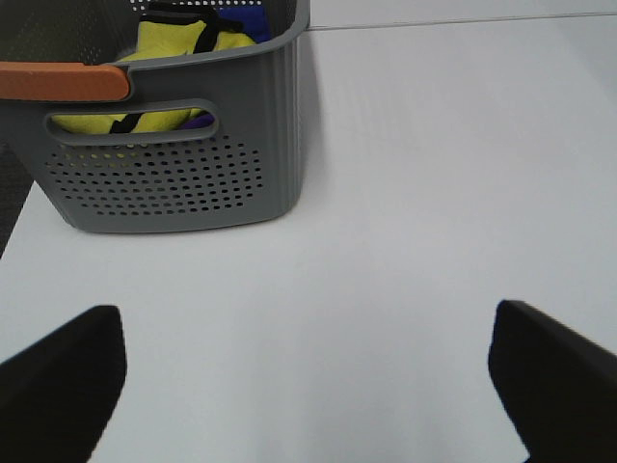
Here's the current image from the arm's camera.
> Point (289, 226) — depth? (in millimeters) Leave out the unit.
436
> Where along the depth axis is point (458, 60), counting from the camera? (in millimeters) Leave out the unit.
590
> Point (20, 421) vs point (278, 393): is the first one farther from the camera?
no
> What is the Euclidean distance between point (20, 421) and point (474, 217)? (in millimeters) Leave out the unit.
408
> Point (381, 243) is it farther from camera than point (467, 419)?
yes
